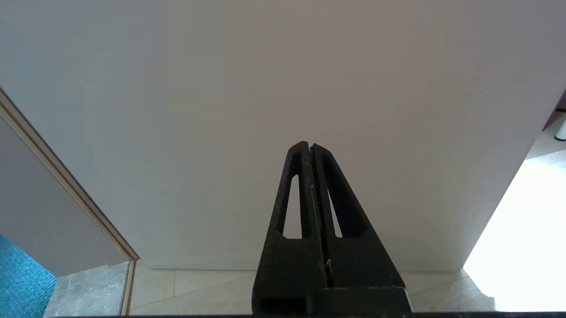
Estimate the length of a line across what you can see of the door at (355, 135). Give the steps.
Actual span ≈ 93.2 cm
Edge pixels: (42, 135), (537, 135)
Span in pixels = 537 - 42 = 495 px
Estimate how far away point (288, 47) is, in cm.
42.8
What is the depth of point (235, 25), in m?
0.412
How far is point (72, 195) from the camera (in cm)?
69.3
